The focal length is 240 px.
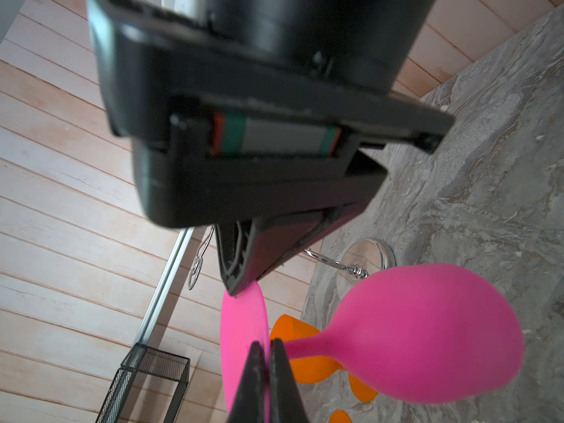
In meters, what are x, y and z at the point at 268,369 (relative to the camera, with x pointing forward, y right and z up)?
(0.080, -0.005, -0.050)

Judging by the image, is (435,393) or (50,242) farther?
(50,242)

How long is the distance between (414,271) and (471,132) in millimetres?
378

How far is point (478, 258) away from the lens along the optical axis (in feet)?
1.07

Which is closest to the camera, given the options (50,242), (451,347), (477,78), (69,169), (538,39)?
(451,347)

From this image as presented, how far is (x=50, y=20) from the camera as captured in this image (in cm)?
57.4

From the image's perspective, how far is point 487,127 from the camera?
1.277 feet

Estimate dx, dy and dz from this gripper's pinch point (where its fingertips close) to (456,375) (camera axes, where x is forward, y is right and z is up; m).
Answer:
(0.034, 0.097, -0.025)

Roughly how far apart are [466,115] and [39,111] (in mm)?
924

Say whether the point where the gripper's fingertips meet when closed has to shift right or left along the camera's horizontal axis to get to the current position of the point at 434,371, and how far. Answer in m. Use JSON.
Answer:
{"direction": "right", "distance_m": 0.085}

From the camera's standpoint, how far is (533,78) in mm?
359

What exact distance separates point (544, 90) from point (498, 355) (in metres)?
0.38

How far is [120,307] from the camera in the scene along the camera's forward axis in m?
0.55

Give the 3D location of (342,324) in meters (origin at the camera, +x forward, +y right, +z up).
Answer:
(0.144, 0.036, -0.064)

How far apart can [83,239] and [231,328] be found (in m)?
0.63

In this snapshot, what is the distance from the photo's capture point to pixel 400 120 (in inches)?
2.47

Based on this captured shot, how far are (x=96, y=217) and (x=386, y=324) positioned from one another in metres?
0.68

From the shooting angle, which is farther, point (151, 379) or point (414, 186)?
point (151, 379)

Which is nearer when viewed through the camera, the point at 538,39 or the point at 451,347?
the point at 451,347

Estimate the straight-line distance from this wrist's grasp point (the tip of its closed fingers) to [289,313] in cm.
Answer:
63.3

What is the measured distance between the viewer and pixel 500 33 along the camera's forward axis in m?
0.48

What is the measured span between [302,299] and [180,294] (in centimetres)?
34.3

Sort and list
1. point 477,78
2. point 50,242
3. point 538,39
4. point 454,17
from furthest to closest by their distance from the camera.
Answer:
point 50,242, point 454,17, point 477,78, point 538,39

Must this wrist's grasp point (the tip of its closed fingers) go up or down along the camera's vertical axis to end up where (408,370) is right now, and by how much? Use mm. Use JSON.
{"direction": "down", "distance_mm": 25}

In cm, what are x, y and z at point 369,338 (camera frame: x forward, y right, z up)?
(13.5, 4.9, -6.7)

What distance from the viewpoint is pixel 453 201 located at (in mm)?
390

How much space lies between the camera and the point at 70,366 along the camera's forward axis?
1.640 feet
